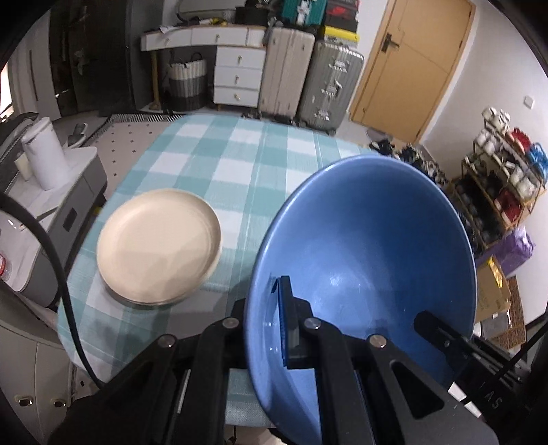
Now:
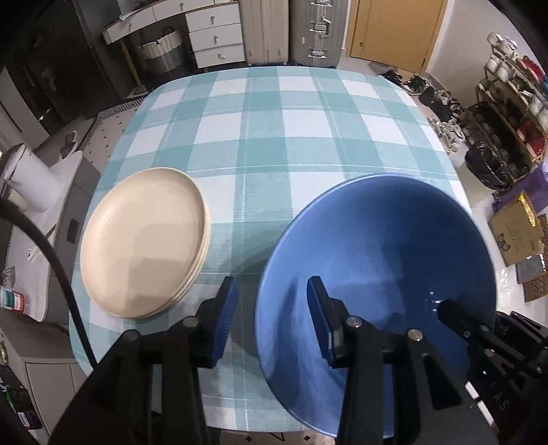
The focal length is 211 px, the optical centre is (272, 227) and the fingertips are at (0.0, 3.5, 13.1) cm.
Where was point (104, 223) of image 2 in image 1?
[125, 222]
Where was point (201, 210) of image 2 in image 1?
[216, 233]
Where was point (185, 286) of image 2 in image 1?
[193, 289]
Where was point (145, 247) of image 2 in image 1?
[162, 251]
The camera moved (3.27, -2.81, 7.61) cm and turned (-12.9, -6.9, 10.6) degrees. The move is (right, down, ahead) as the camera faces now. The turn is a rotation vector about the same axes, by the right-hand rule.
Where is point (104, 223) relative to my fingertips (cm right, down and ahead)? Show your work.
Same point in image 1: (125, 222)
Lens distortion: too large to triangulate
Estimated depth: about 23.4 cm
Right of the camera: about -24.3 cm
Down from the camera: about -0.6 cm
Offset = (right, down, depth) - fingertips = (-24.3, -0.6, 23.4) - (0.0, 3.5, 13.1) = (-24.3, -4.1, 10.3) cm
Would the fingertips close on that exact spot? no
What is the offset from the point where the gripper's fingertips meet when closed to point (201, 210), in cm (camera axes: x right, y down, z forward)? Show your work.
Same point in image 1: (216, 233)
Lens distortion: small
Without the rotation = (216, 233) rotated by (12.9, 6.9, -10.6) degrees = (240, 193)
Shift in x = 240 - 201 = 39 px
Pixels from centre = 240 - 272 = -32 px
Depth = (focal length * move right - pixels from centre * move ahead) / shift = (211 * 3.27 - (-32) * 7.61) / 39 = (689.97 - (-243.52)) / 39 = 933.49 / 39 = 23.9 cm
Right of the camera: about -8.4 cm
Down from the camera: about -2.0 cm
Offset = (right, down, depth) - fingertips = (-8.4, -2.0, 23.9) - (0.0, 3.5, 13.1) = (-8.4, -5.5, 10.8) cm
Would the fingertips close on that exact spot? no
